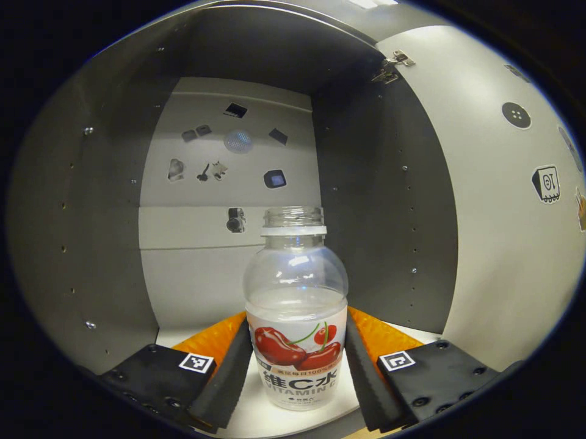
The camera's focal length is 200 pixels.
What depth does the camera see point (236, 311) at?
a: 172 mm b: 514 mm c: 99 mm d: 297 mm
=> d
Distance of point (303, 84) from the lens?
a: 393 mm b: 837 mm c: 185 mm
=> a
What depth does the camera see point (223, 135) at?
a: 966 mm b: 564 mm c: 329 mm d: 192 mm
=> c
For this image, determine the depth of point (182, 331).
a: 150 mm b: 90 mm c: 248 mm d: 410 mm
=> c
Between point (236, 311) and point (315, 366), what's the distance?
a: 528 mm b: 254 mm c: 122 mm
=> b
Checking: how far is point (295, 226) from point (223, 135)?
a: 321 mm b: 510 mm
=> a
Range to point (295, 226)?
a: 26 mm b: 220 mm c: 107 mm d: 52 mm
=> c
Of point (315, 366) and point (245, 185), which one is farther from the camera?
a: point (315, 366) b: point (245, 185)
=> b
